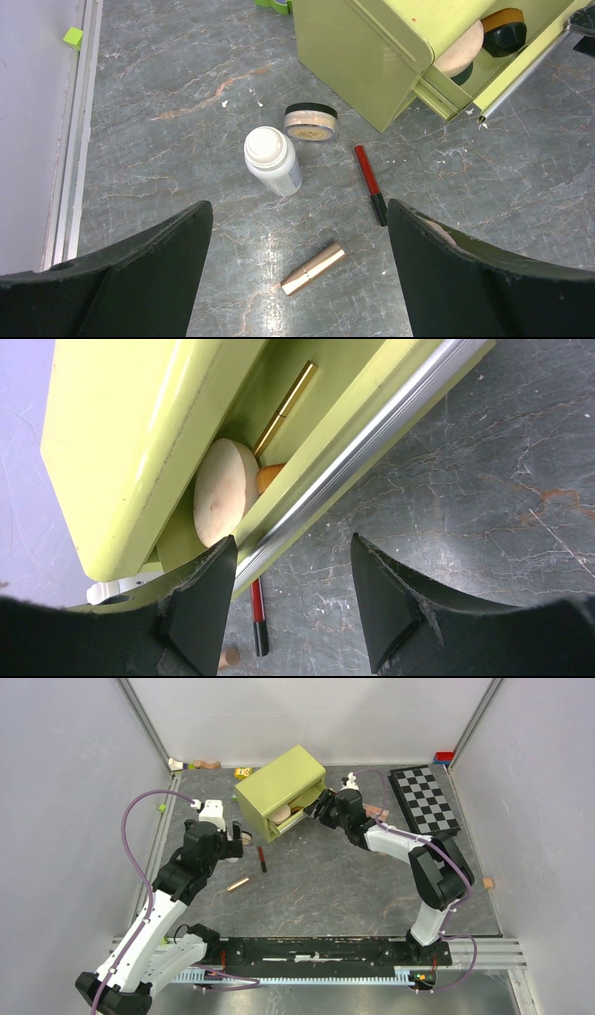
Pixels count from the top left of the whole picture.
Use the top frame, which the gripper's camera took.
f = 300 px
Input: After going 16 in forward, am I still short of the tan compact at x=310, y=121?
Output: no
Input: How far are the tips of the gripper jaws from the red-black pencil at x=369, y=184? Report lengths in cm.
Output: 22.5 cm
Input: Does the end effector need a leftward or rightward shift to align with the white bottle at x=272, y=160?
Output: left
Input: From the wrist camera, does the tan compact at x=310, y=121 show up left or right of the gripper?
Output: right
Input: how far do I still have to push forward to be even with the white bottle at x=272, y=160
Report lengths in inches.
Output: 2.9 in
